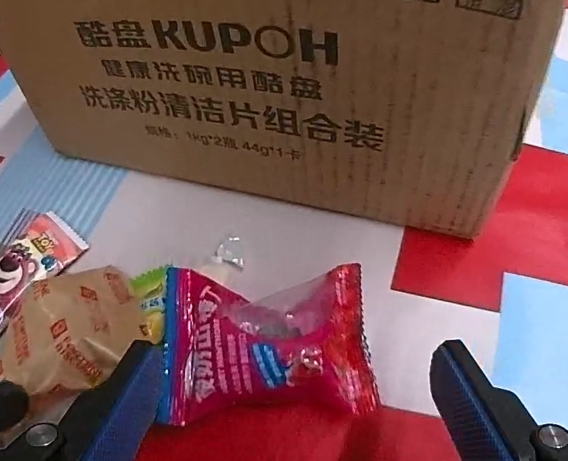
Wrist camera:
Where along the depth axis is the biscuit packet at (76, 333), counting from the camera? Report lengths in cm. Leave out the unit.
13.2
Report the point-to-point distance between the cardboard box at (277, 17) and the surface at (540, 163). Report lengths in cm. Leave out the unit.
16.3
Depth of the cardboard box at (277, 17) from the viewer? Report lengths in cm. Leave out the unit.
12.0
